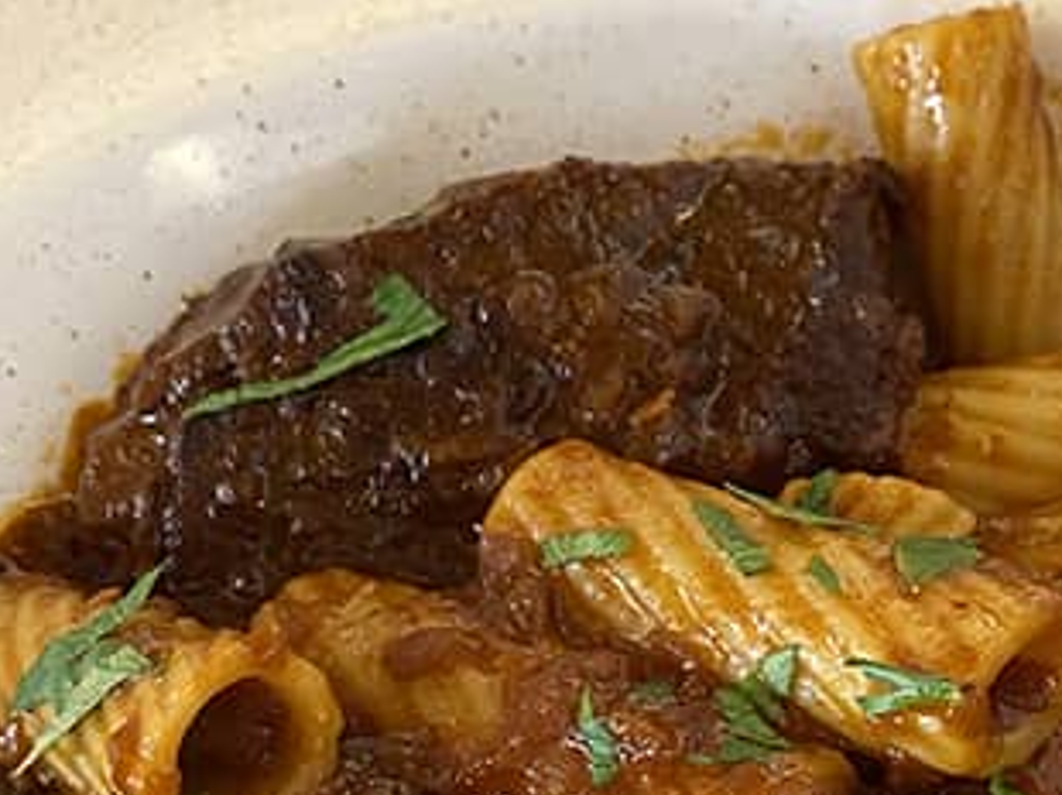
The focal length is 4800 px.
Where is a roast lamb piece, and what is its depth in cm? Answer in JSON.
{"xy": [512, 364], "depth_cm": 37.9}
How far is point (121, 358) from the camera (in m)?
0.386
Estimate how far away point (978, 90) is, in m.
0.383
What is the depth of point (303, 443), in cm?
37.4
